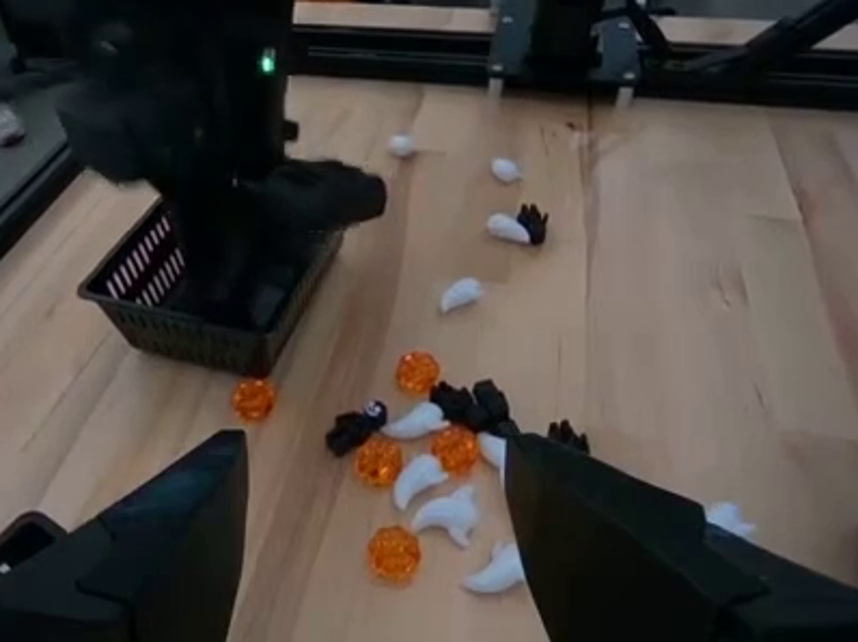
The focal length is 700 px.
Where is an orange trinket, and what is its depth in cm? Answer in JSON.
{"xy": [395, 548], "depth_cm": 30.9}
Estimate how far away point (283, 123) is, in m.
0.343
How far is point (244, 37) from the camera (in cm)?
30.1
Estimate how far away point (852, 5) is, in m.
0.527
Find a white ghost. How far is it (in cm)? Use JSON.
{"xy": [451, 511], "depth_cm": 31.9}
